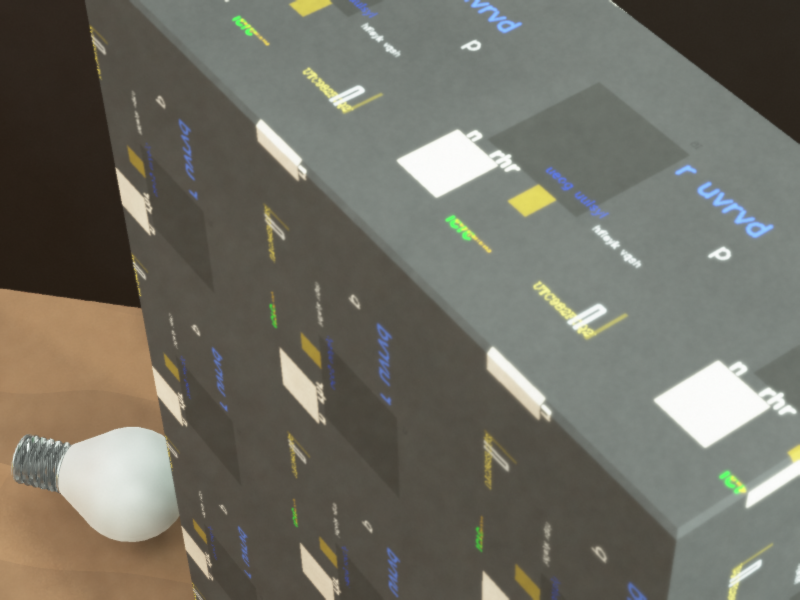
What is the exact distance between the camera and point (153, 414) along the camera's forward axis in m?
0.518

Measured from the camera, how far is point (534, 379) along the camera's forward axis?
0.230m

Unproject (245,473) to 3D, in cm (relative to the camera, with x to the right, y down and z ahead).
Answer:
(-3.0, 3.3, 35.0)

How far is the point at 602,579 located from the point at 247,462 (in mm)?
123

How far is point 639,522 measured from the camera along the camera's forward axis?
0.220 m

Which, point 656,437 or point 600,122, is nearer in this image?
point 656,437

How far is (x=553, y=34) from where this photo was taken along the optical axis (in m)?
0.277

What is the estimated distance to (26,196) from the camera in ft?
3.420

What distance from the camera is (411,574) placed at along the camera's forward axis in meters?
0.297

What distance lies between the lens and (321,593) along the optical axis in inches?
13.55

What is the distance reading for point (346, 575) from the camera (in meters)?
0.326

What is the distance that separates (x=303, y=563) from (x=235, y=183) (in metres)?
0.092

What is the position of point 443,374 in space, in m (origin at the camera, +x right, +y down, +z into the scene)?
(0.006, 0.010, 0.249)

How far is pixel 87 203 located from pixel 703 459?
846 mm

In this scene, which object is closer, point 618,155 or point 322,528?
point 618,155

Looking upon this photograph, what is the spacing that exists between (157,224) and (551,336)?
0.112 meters

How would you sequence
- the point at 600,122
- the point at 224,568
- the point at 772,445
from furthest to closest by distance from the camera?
the point at 224,568
the point at 600,122
the point at 772,445
